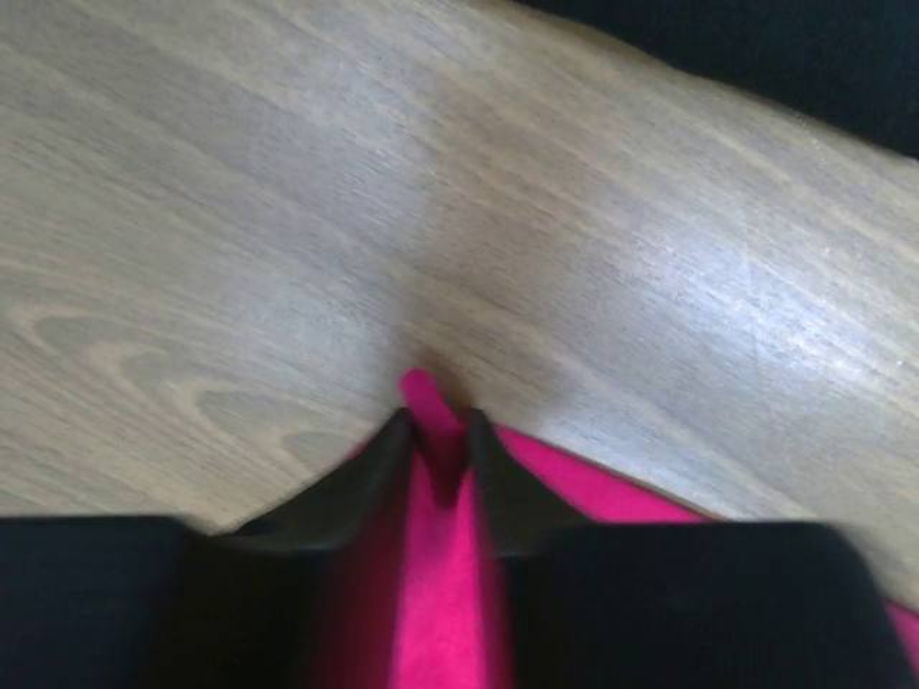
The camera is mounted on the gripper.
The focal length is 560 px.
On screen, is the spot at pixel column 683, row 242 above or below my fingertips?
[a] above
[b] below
a
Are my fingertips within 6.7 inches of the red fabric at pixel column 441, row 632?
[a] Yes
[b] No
a
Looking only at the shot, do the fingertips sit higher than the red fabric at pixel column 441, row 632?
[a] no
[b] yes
b
